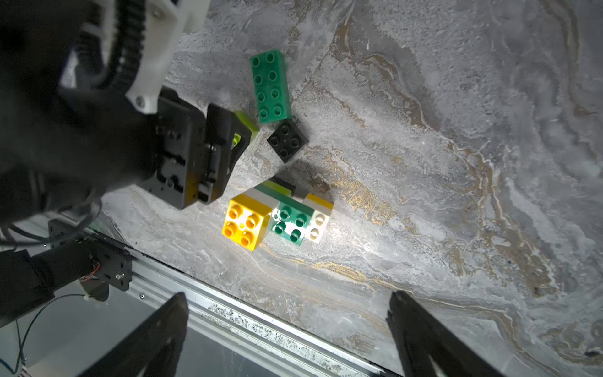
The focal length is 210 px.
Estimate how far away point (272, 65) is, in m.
0.218
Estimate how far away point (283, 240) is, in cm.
27.2
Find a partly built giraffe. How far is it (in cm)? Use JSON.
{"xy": [277, 218], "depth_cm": 20.2}
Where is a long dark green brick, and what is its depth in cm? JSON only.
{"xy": [270, 88], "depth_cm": 22.1}
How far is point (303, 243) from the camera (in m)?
0.266
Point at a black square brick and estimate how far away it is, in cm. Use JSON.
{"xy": [287, 140], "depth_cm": 22.6}
